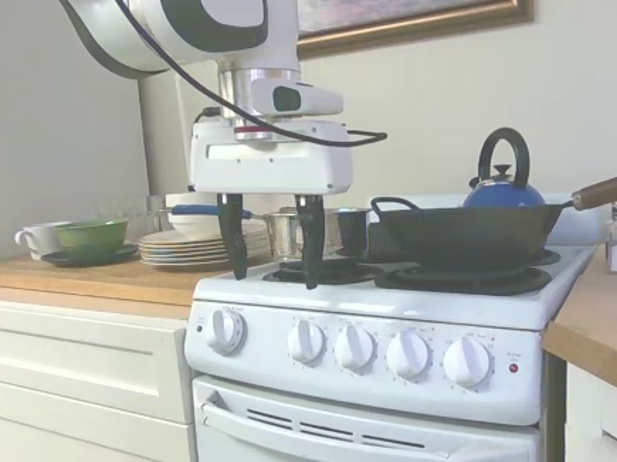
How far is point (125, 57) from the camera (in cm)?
52.8
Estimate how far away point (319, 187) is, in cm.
55.4
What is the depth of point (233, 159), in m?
0.60
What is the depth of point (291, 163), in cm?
56.7
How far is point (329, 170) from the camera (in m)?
0.54
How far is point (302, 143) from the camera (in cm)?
55.9
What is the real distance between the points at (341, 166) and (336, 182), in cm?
1.7
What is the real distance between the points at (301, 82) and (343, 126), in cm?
6.8
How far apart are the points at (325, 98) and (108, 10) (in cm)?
20.7
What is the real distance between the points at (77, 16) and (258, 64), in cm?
17.0
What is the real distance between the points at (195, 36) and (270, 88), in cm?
9.0
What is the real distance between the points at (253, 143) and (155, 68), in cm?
11.7
